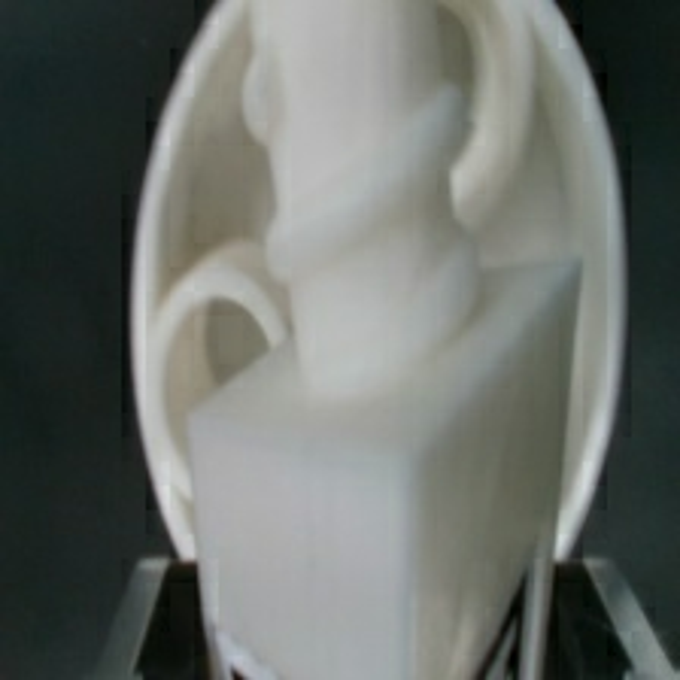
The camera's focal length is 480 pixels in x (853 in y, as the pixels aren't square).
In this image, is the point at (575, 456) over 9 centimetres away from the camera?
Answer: Yes.
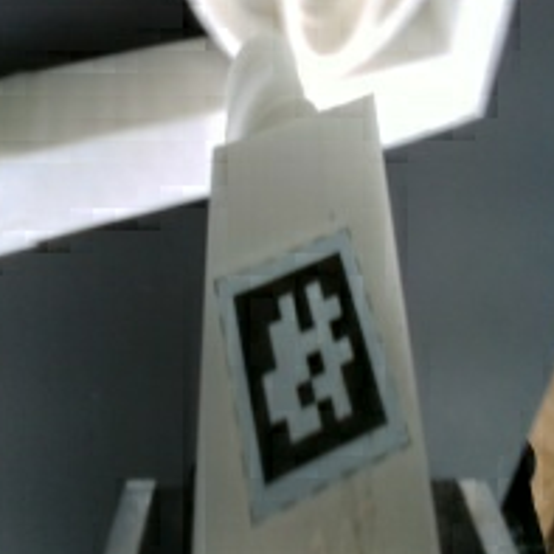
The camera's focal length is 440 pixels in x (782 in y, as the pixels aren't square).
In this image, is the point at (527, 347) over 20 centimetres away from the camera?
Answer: Yes.
